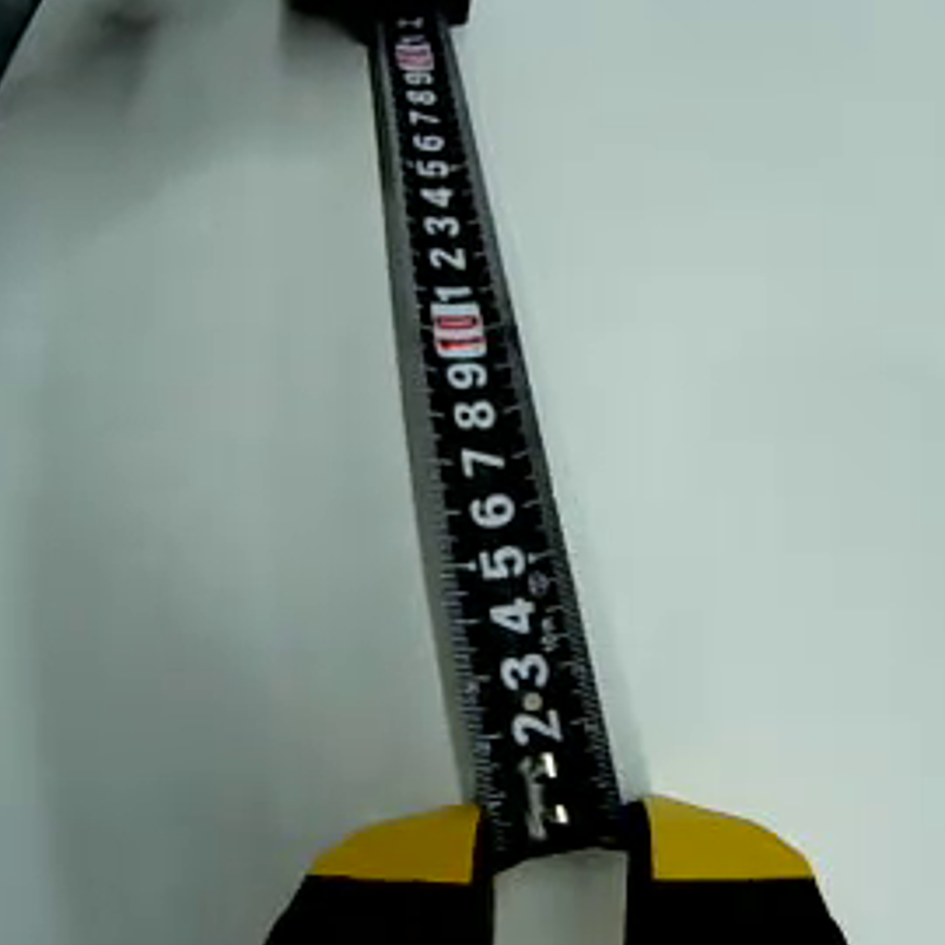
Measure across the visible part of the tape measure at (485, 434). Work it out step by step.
Real span ≈ 2.2 cm
Endpoints: (415, 450), (535, 423)
Span in the image = sqrt((535 - 415)^2 + (450 - 423)^2) = 123 px
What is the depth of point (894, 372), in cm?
15.7
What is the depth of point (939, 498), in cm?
14.5
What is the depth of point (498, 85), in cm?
19.4
